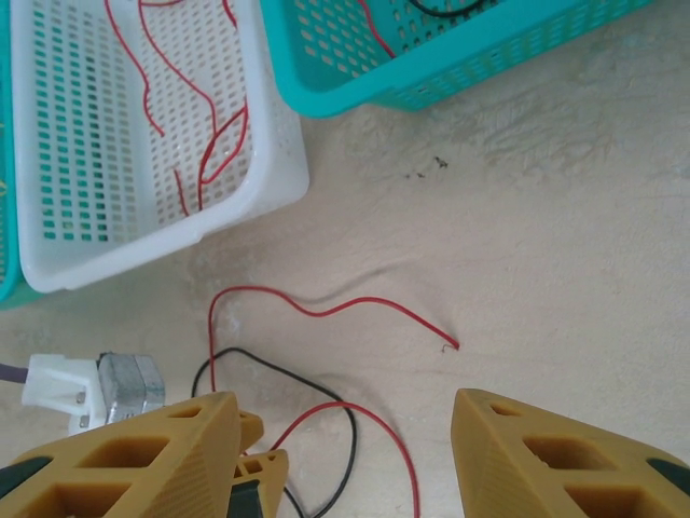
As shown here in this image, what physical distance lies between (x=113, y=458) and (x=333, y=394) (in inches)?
10.01

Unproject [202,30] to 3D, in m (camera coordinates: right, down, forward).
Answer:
(-0.136, -0.219, 0.410)

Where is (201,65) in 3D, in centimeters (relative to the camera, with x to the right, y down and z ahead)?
(-13.6, -18.4, 40.6)

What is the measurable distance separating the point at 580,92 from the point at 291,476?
333mm

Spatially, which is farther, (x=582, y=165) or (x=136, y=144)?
(x=136, y=144)

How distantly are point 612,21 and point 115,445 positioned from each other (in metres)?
0.312

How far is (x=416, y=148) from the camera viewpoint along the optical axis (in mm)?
299

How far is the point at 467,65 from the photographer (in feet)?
0.745

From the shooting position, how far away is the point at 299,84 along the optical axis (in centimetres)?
22.1

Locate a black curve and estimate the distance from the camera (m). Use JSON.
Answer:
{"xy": [283, 370], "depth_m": 0.335}

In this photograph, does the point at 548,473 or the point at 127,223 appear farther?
the point at 127,223

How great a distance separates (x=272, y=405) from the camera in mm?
343

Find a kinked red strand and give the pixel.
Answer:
(318, 314)

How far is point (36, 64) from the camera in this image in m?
0.388

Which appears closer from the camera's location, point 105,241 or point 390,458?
point 390,458

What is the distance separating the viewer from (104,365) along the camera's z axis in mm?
206

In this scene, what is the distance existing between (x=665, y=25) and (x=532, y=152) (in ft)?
0.303

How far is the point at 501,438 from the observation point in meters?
0.069

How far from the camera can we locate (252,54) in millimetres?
239
